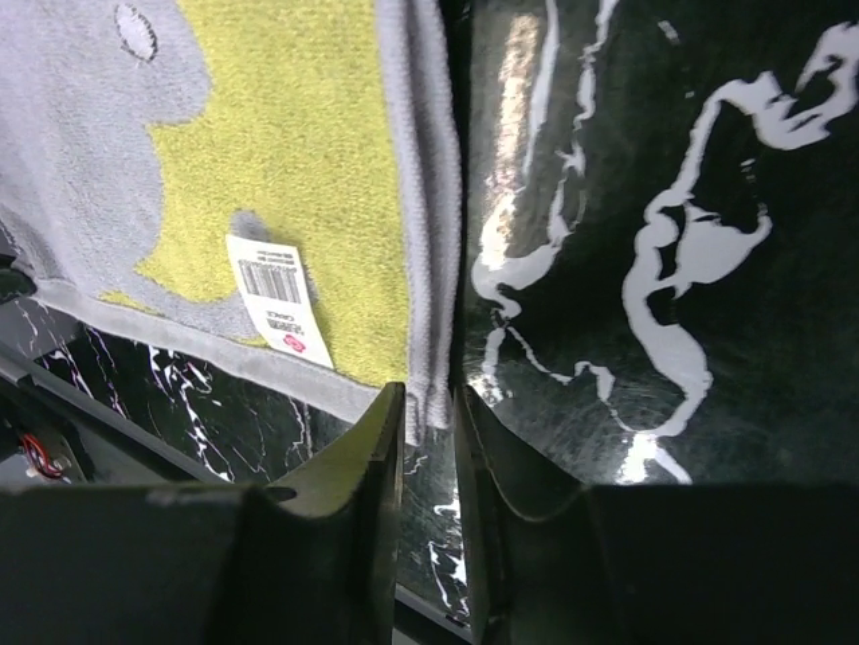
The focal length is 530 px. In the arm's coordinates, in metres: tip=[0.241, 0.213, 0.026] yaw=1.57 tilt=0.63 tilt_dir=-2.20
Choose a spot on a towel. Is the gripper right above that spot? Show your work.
Towel: at (168, 126)
Spot straight below the gripper: (452, 372)
Error right in the picture ≈ -0.099 m
Error up in the picture ≈ 0.066 m
Picture right, in the arm's axes = (cos(yaw), sin(yaw)) = (cos(1.57), sin(1.57)) = (0.001, 1.000)
Picture up, in the arm's axes = (-sin(yaw), cos(yaw)) = (-1.000, 0.001)
Move = error right × picture right + error up × picture up = -0.099 × (0.001, 1.000) + 0.066 × (-1.000, 0.001) = (-0.066, -0.099) m
Goal = tip + move = (0.241, 0.213) + (-0.066, -0.099) = (0.175, 0.114) m
Length of the move = √((-0.066)² + (-0.099)²) = 0.119 m
Lined up (within 0.02 m)? 0.119 ≥ 0.02, so no
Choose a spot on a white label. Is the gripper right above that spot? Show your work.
White label: at (270, 274)
Spot straight below the gripper: (452, 372)
Error right in the picture ≈ -0.062 m
Error up in the picture ≈ 0.023 m
Picture right, in the arm's axes = (cos(yaw), sin(yaw)) = (cos(1.57), sin(1.57)) = (0.001, 1.000)
Picture up, in the arm's axes = (-sin(yaw), cos(yaw)) = (-1.000, 0.001)
Move = error right × picture right + error up × picture up = -0.062 × (0.001, 1.000) + 0.023 × (-1.000, 0.001) = (-0.023, -0.062) m
Goal = tip + move = (0.241, 0.213) + (-0.023, -0.062) = (0.218, 0.151) m
Length of the move = √((-0.023)² + (-0.062)²) = 0.066 m
Lined up (within 0.02 m)? 0.066 ≥ 0.02, so no
